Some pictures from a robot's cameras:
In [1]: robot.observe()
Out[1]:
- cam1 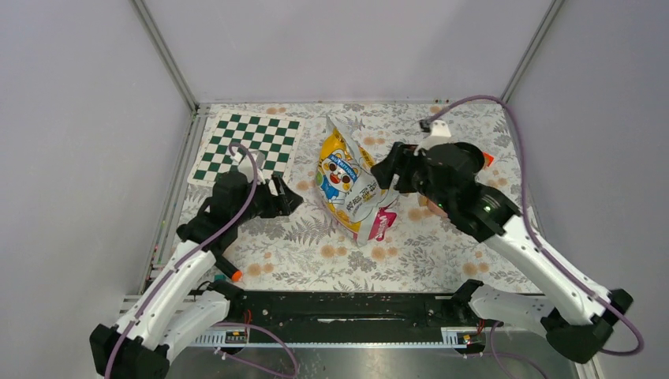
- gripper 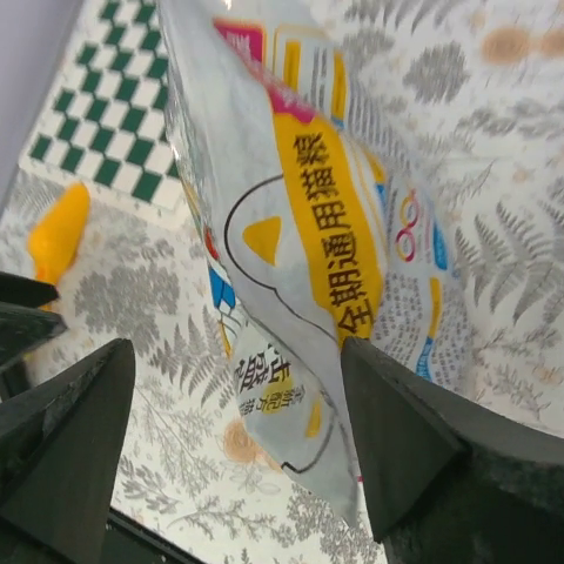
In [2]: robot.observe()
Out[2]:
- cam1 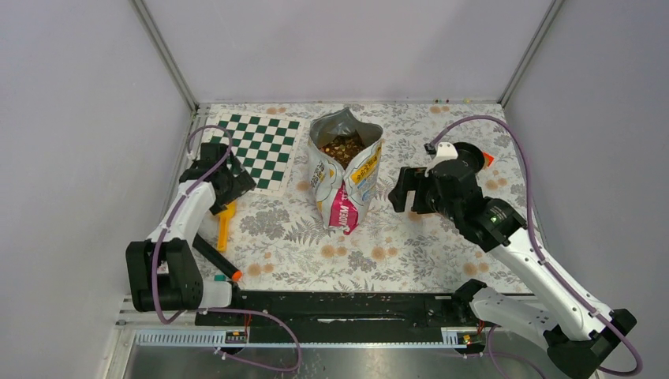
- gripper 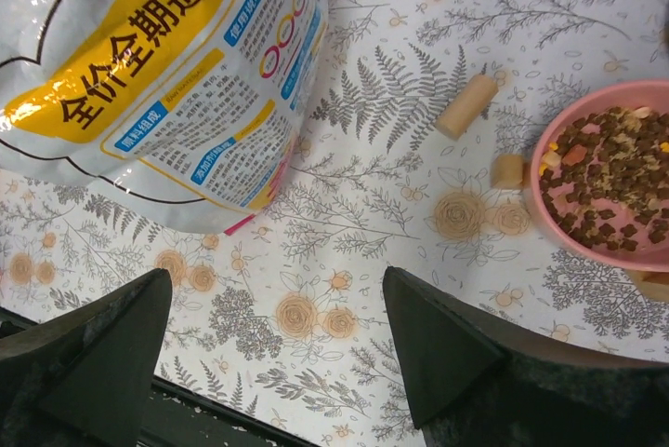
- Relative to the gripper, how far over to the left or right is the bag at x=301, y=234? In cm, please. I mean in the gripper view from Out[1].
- For the bag at x=301, y=234: 2.8 centimetres to the right.
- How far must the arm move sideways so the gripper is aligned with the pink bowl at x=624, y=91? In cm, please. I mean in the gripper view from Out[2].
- Probably 23.6 centimetres to the right.
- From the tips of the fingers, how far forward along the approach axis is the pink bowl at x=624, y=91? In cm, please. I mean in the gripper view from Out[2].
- 16.3 centimetres along the approach axis.
